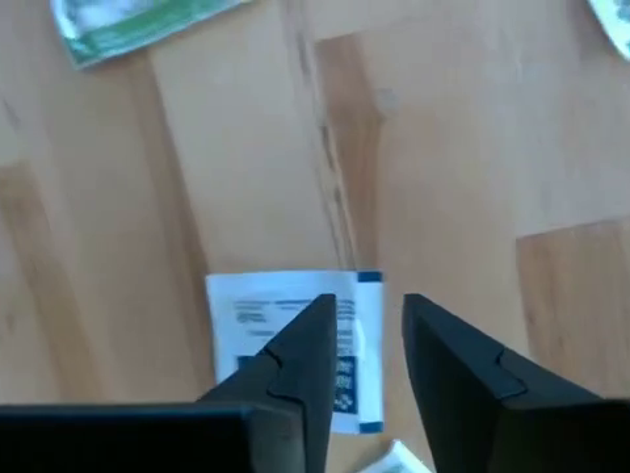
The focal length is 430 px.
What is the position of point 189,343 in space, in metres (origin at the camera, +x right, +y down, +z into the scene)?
(-0.041, 0.035, 0.140)

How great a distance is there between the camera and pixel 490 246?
0.122m

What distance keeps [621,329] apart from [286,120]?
118 millimetres

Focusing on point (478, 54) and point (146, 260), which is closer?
point (478, 54)

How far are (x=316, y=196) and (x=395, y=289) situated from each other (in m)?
0.037

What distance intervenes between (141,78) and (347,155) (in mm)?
63

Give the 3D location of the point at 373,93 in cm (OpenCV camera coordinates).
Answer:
(1.6, -4.0, 11.8)

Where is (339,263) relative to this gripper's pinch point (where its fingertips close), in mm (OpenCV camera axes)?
(-8, -11, 20)

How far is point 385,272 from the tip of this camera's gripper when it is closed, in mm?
21

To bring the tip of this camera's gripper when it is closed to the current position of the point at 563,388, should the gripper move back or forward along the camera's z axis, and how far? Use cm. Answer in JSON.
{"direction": "back", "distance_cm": 5.0}

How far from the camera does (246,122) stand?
12.3cm

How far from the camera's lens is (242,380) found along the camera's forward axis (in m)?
0.064

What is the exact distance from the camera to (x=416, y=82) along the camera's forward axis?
11.6 cm

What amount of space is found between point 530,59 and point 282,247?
3.42 inches

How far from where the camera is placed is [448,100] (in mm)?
116

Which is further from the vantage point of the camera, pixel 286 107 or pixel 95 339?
pixel 95 339

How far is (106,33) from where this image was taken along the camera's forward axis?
12.2 cm

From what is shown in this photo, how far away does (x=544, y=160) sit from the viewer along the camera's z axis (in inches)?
4.57

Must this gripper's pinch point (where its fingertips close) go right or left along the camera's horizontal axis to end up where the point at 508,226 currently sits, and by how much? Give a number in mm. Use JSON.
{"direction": "right", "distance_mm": 40}

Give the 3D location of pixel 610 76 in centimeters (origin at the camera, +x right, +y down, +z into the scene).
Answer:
(8.0, -4.3, 11.0)

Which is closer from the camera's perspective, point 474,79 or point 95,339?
point 474,79

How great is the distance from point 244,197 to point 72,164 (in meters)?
0.054

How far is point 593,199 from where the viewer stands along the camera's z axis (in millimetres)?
116

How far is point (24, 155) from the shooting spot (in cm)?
13.3
